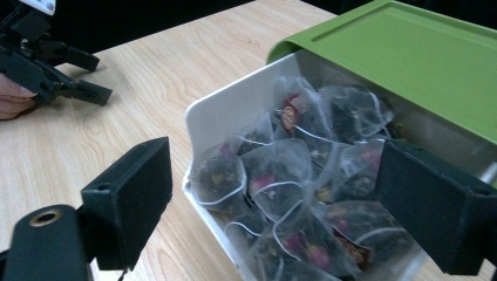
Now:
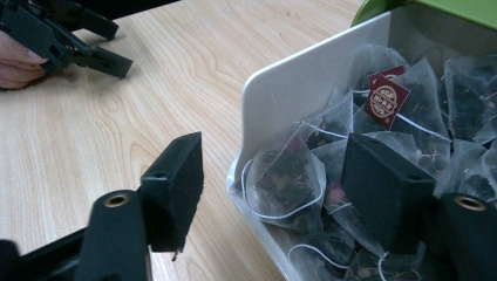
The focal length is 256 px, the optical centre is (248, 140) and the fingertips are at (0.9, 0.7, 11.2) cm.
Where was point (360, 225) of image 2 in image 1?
[268, 204]
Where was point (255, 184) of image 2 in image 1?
[198, 181]
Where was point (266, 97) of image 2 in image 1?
[209, 118]
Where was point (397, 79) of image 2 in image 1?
[298, 101]
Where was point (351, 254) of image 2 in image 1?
[264, 226]
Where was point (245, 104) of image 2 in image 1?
[189, 125]
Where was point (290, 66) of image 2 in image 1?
[228, 93]
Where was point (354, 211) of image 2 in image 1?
[265, 195]
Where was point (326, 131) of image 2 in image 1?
[252, 141]
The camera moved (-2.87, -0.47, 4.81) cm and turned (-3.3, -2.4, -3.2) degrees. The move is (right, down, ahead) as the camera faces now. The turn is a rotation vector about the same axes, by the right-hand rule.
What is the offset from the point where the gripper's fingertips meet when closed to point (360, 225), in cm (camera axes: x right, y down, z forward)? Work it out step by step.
Match in image 1: (268, 204)
Lens distortion: small
With the camera's turn undone = (268, 204) rotated by (3.3, 2.4, 3.2) degrees = (275, 190)
Parallax in x = 275 − 360 = -85 px
Pixels from centre = 275 − 248 = 27 px
Depth = (focal length × move right − pixels from centre × move ahead) ÷ parallax = (256 × (-2.87) − 27 × 4.81) ÷ (-85) = (-734.72 − 129.87) ÷ (-85) = -864.59 ÷ (-85) = 10.2 cm
Right of the camera = (x − centre x) × depth ÷ focal length = (360 − 248) × 10.2 ÷ 256 = 4.5 cm
Down from the camera = (y − centre y) × depth ÷ focal length = (225 − 140) × 10.2 ÷ 256 = 3.4 cm
From the fingertips = (right, down, depth) − fingertips = (4.5, 3.4, 10.2) − (0.9, 0.7, 11.2) = (3.6, 2.7, -1.0) cm
Between the fingers? no
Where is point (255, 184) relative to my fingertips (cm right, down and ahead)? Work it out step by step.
Match in image 1: (198, 181)
Lens distortion: small
With the camera's turn undone = (198, 181) rotated by (3.3, 2.4, 3.2) degrees = (208, 163)
Parallax in x = 208 − 255 = -47 px
Pixels from centre = 208 − 248 = -40 px
Depth = (focal length × move right − pixels from centre × move ahead) ÷ parallax = (256 × (-2.87) − (-40) × 4.81) ÷ (-47) = (-734.72 − (-192.4)) ÷ (-47) = -542.32 ÷ (-47) = 11.5 cm
Right of the camera = (x − centre x) × depth ÷ focal length = (255 − 248) × 11.5 ÷ 256 = 0.3 cm
Down from the camera = (y − centre y) × depth ÷ focal length = (184 − 140) × 11.5 ÷ 256 = 2.0 cm
From the fingertips = (right, down, depth) − fingertips = (0.3, 2.0, 11.5) − (0.9, 0.7, 11.2) = (-0.6, 1.3, 0.3) cm
Between the fingers? maybe
